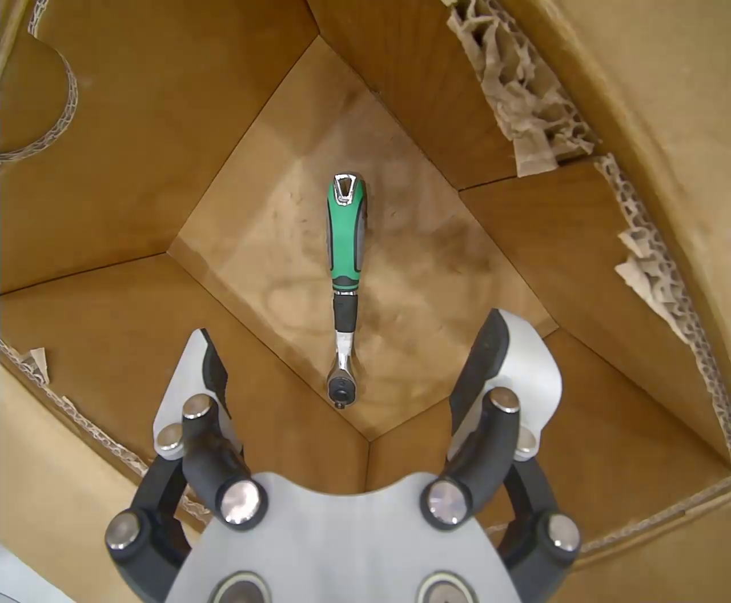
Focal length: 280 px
### How far away from the viewer does the spot at pixel (370, 420) sit? Give it in millimetres. Digits only.
291

### How far away from the viewer does the ratchet wrench at (345, 245) sit? Give it in millimetres. Digits only.
207

### How far away from the viewer does the spot at pixel (105, 86) sit? Give it in millimetres. Digits only.
104

### How far away from the viewer does the spot at pixel (64, 393) sit? Give it in millimetres. Digits only.
140

### How far away from the viewer does the spot at pixel (329, 99) sit? Give it in millimetres. Digits only.
195

### How far away from the viewer does the spot at pixel (404, 422) sit? Give it in millimetres. Digits only.
284

